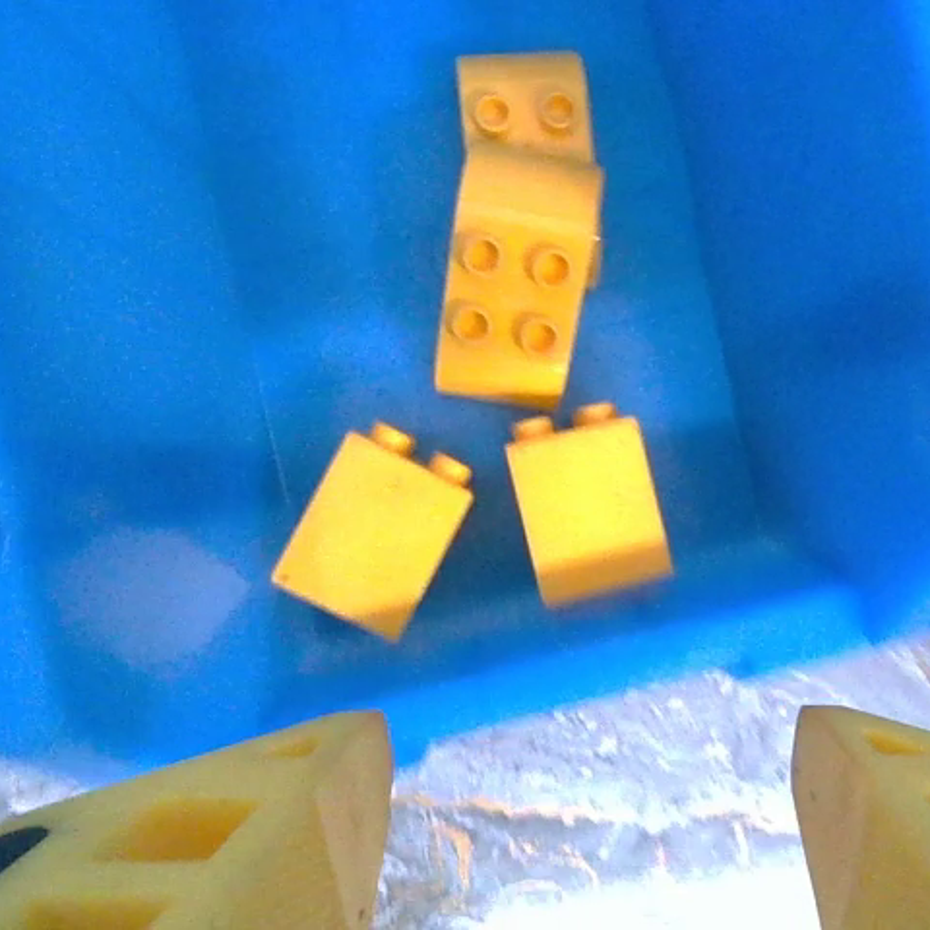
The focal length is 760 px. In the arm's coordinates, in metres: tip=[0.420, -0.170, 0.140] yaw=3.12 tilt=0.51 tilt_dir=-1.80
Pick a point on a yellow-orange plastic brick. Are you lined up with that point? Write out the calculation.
Yellow-orange plastic brick: pixel (378, 527)
Going straight down, the gripper lands at: (552, 647)
Offset right in the image ≈ -0.039 m
Offset up in the image ≈ 0.024 m
Image right, in the arm's axes = (cos(yaw), sin(yaw)) = (cos(3.12), sin(3.12)) = (-1.000, 0.022)
Image up, in the arm's axes = (-sin(yaw), cos(yaw)) = (-0.022, -1.000)
Move = offset right · image right + offset up · image up = -0.039 · (-1.000, 0.022) + 0.024 · (-0.022, -1.000) = (0.038, -0.025) m
Target = tip + move = (0.420, -0.170) + (0.038, -0.025) = (0.458, -0.195) m
Distance to move = √(0.038² + (-0.025)²) = 0.045 m
Lined up (within 0.02 m)? 0.045 ≥ 0.02, so no
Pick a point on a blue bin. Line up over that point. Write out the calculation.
Blue bin: pixel (851, 320)
Going straight down, the gripper lands at: (552, 647)
Offset right in the image ≈ 0.054 m
Offset up in the image ≈ 0.064 m
Image right, in the arm's axes = (cos(yaw), sin(yaw)) = (cos(3.12), sin(3.12)) = (-1.000, 0.022)
Image up, in the arm's axes = (-sin(yaw), cos(yaw)) = (-0.022, -1.000)
Move = offset right · image right + offset up · image up = 0.054 · (-1.000, 0.022) + 0.064 · (-0.022, -1.000) = (-0.055, -0.063) m
Target = tip + move = (0.420, -0.170) + (-0.055, -0.063) = (0.365, -0.233) m
Distance to move = √((-0.055)² + (-0.063)²) = 0.084 m
Lined up before moving (within 0.02 m)? 0.084 ≥ 0.02, so no
